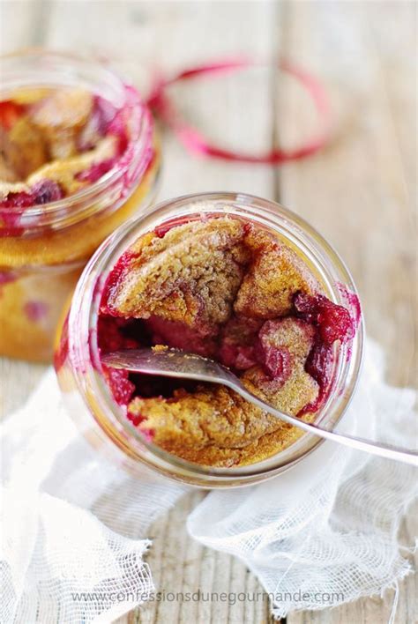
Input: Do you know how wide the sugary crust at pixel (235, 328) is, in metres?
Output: about 0.068 m
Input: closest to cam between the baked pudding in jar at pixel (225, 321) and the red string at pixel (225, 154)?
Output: the baked pudding in jar
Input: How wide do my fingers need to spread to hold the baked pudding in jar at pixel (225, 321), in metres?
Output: about 0.085 m
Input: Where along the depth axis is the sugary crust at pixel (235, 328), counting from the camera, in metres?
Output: about 0.327 m
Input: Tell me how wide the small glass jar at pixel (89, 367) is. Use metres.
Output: about 0.086 m
